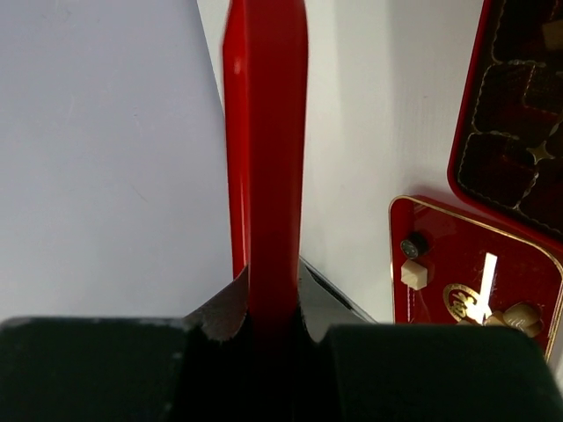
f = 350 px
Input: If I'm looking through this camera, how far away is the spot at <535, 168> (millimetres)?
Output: 204 millimetres
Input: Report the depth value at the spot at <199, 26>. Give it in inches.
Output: 25.9 inches
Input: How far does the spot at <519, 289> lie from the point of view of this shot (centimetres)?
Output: 29.2 centimetres
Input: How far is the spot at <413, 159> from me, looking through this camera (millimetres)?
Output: 335 millimetres
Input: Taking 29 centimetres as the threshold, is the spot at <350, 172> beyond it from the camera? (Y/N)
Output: Y
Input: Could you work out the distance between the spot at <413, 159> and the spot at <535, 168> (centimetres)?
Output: 13.5 centimetres
